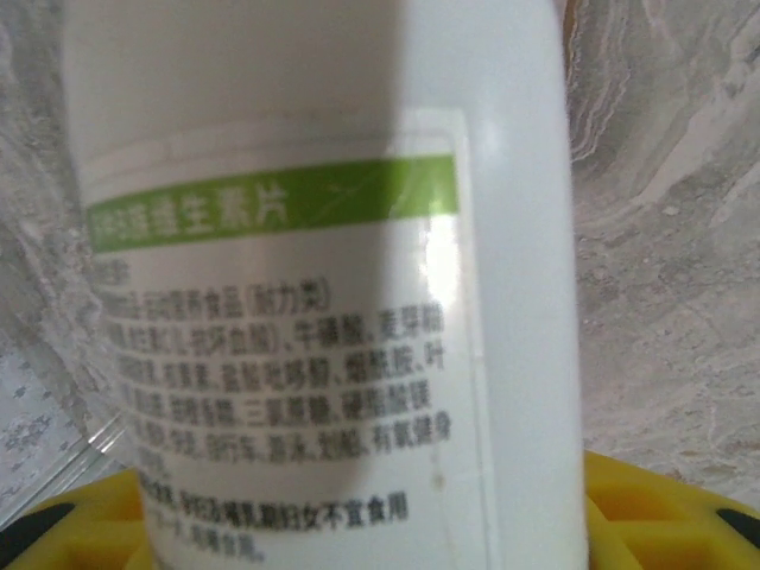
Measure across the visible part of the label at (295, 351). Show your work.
Real span ~ 3.8 cm
Edges: (117, 365), (479, 338)
Span in pixels = sqrt((479 - 117)**2 + (365 - 338)**2) = 363 px
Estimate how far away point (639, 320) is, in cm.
12.9
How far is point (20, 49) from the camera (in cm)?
18.0
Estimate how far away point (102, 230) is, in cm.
4.7
